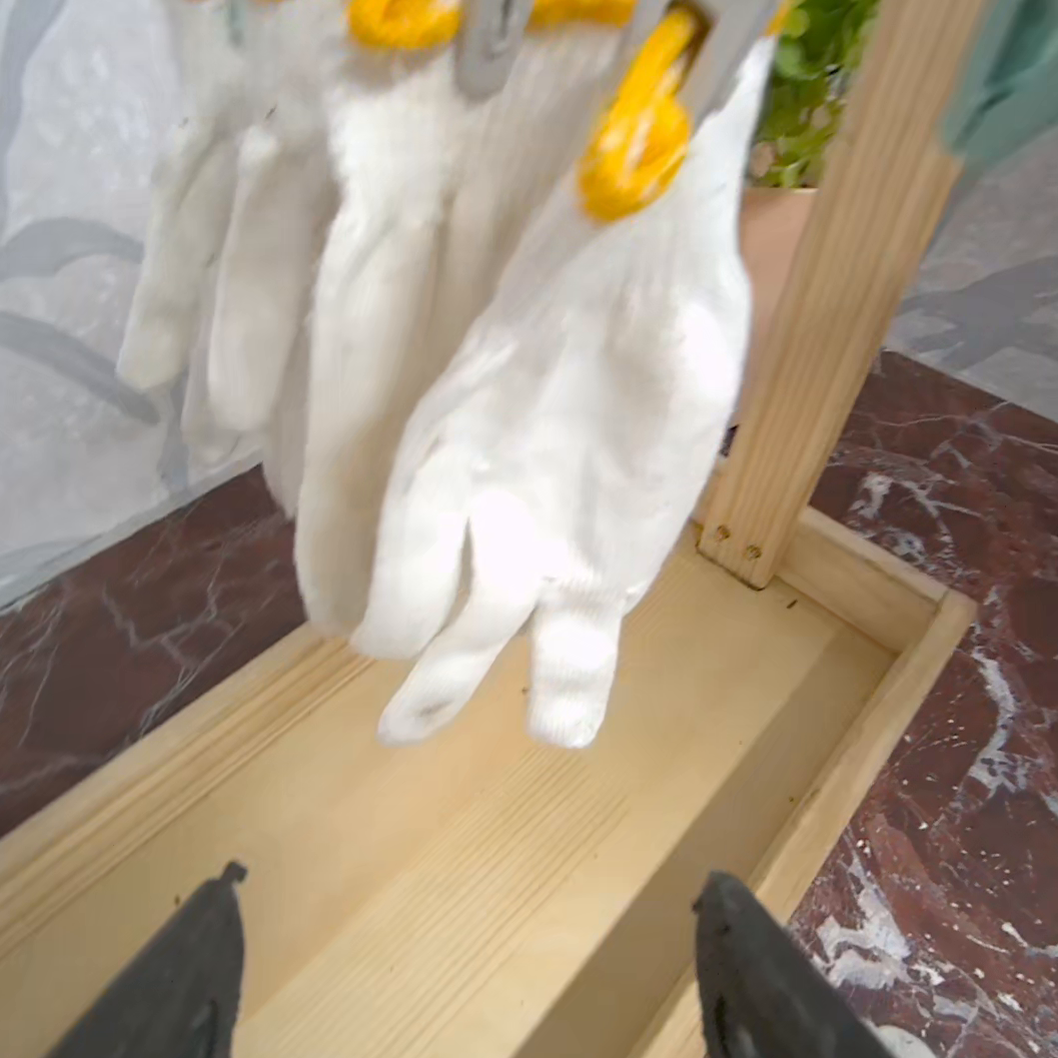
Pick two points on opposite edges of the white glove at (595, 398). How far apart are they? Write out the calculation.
True span ≈ 6.1 cm
Edges: (463, 342), (716, 451)
Span in the image = sqrt((716 - 463)^2 + (451 - 342)^2) = 275 px
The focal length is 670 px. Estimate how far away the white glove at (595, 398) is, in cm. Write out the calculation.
Depth = focal length * true span / span in the image = 670 * 6.1 / 275 = 14.9 cm
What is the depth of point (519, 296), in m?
0.14
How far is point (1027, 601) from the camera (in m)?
0.43
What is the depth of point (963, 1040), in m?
0.28
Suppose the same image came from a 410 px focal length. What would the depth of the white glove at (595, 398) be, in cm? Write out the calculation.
Depth = focal length * true span / span in the image = 410 * 6.1 / 275 = 9.1 cm
